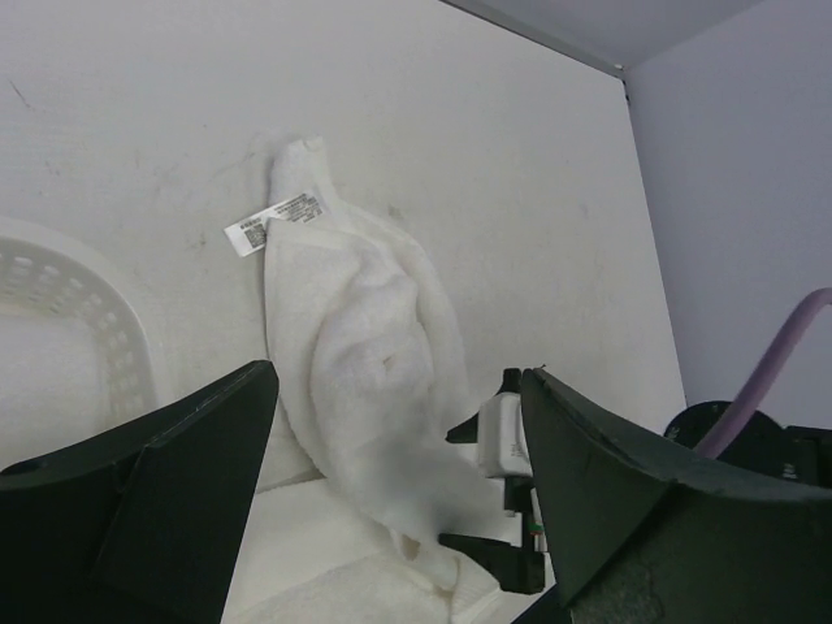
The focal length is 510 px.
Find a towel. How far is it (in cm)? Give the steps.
Pixel: (362, 332)
Endpoints: (301, 140), (407, 560)
Span in pixels = sqrt((407 - 301)**2 + (560 - 140)**2) = 433 px
Real span ~ 36.7 cm
Distance from the camera = focal length * real span / span in pixels = 510 * 36.7 / 433 = 43.2 cm
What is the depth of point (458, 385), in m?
0.523
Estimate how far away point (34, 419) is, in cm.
27.2
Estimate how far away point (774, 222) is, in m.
0.843
